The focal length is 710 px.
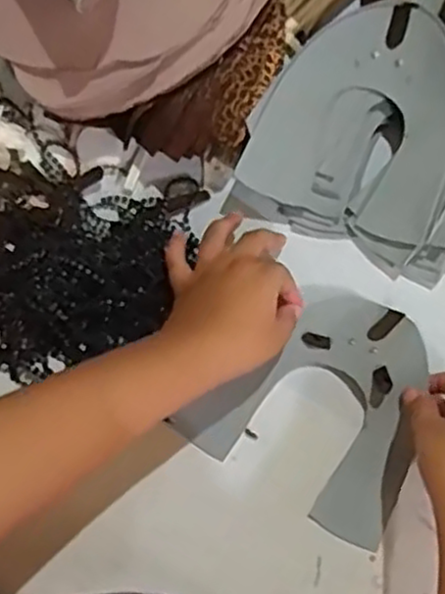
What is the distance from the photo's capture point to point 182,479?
1.562 ft

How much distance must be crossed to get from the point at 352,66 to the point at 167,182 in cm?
16.2

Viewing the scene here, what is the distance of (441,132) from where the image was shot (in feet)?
1.730

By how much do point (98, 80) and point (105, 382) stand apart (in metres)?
0.229

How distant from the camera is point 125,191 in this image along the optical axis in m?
0.551

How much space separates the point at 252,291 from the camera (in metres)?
0.450

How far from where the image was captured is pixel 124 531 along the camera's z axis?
0.460 meters

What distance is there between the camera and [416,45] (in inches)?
21.15

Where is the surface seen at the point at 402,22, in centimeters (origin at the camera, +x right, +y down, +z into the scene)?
(13.1, -19.9, 54.2)

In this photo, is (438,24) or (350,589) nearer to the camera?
(350,589)

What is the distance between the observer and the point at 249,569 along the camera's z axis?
1.516 ft

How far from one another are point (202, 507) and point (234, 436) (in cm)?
5.4

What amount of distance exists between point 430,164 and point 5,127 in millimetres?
310

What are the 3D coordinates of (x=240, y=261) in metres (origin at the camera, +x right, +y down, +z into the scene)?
(0.012, -0.022, 0.463)

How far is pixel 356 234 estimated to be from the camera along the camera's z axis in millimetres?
538

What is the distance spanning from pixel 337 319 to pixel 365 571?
0.179 meters

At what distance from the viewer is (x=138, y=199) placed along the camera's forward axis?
0.552 meters

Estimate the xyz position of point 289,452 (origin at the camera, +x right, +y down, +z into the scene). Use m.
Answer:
(0.047, 0.109, 0.488)

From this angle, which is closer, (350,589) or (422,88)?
(350,589)

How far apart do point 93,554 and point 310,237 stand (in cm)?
27.7
